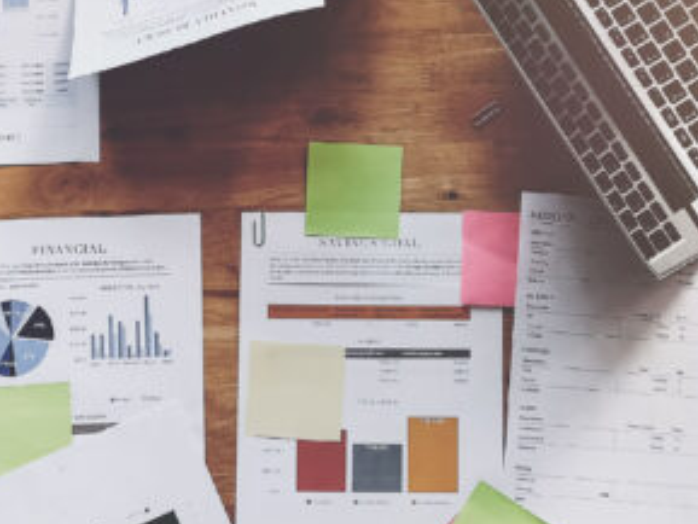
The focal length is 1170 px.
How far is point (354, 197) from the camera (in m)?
1.181
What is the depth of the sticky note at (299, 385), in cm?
116.8
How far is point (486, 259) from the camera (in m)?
1.178
